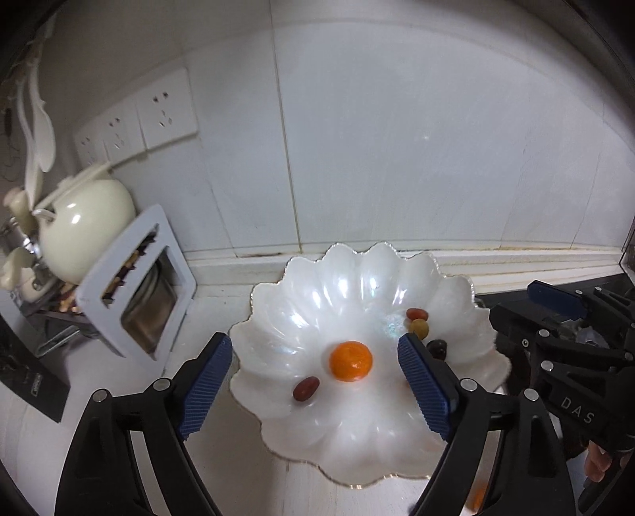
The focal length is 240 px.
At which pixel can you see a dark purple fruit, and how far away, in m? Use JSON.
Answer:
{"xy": [438, 348], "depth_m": 0.238}

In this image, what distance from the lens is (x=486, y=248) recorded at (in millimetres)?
338

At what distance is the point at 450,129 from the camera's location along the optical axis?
0.744ft

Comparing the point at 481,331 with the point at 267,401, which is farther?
the point at 481,331

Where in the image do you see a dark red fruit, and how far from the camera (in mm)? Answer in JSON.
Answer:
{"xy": [306, 388], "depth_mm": 228}

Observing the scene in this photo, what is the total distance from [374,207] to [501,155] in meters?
0.205

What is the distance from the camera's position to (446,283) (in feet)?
0.915

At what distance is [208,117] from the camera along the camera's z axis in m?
0.231

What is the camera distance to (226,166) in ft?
0.907

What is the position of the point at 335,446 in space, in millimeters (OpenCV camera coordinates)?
(19, 160, 179)

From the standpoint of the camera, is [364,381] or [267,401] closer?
[267,401]

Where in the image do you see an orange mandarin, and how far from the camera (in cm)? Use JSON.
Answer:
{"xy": [351, 361], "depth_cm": 23.0}

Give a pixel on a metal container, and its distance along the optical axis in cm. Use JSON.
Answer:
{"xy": [139, 293], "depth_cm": 25.4}

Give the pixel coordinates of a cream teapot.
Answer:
(85,226)

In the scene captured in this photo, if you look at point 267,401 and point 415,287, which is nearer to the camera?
point 267,401

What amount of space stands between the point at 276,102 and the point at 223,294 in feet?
0.954

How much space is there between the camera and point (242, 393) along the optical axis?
0.187 meters

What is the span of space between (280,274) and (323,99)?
253 millimetres

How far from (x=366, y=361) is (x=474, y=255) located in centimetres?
25.4

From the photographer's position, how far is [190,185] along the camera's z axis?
0.956 ft

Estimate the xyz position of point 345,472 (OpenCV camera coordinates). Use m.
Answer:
(0.023, 0.151, 0.134)

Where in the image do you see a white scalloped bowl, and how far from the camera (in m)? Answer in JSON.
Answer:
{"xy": [357, 448], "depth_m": 0.179}

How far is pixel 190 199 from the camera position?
30.6 centimetres
